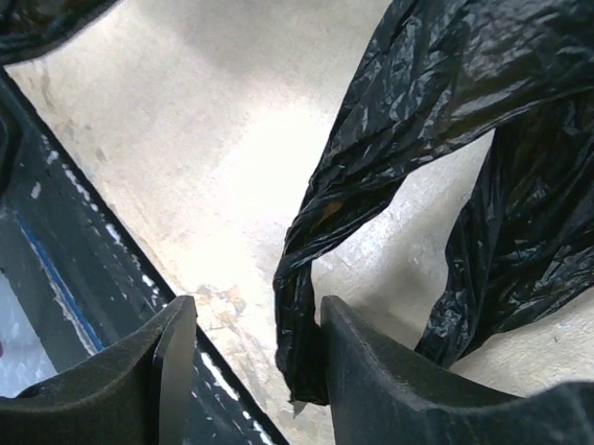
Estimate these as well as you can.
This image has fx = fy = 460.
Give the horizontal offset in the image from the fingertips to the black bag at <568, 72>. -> Right: 5.3 cm
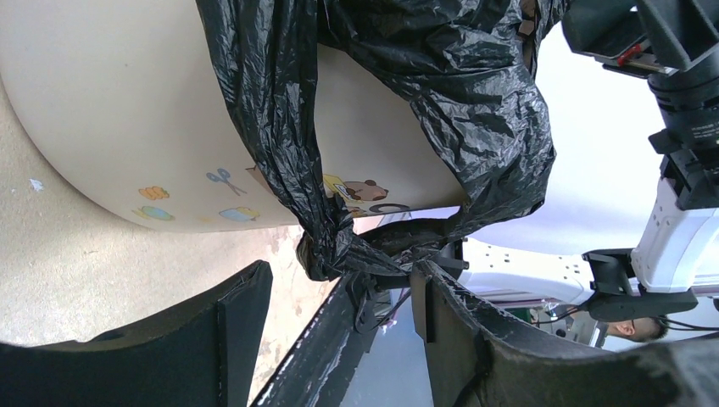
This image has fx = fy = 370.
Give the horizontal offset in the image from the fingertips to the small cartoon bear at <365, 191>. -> Right: 0.8 cm
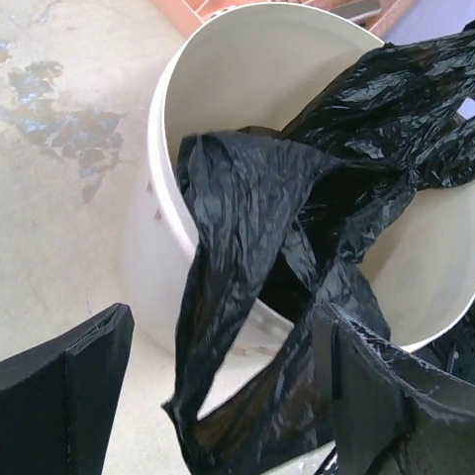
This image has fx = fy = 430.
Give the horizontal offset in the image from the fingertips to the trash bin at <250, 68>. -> Right: 0.9 cm
